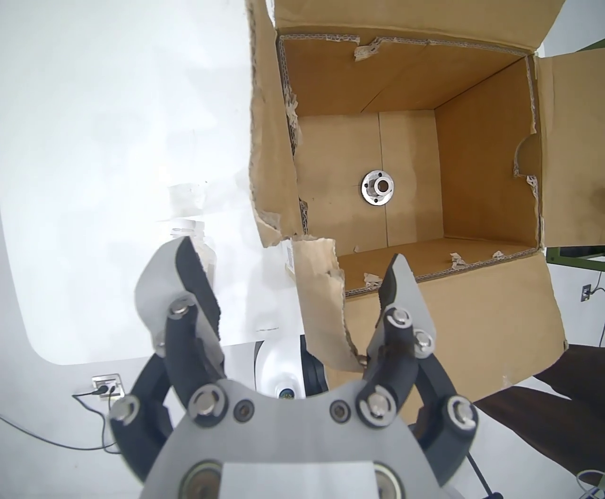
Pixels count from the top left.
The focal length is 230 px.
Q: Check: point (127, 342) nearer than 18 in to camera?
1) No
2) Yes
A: 2)
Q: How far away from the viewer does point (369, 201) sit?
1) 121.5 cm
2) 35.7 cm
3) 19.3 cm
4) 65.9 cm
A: 2)
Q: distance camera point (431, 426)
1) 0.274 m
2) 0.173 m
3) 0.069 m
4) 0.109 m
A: 3)
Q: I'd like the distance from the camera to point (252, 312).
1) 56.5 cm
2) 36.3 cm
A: 2)
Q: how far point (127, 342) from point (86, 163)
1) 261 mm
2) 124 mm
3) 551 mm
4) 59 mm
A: 1)
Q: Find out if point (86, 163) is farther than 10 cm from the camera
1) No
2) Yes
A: 2)
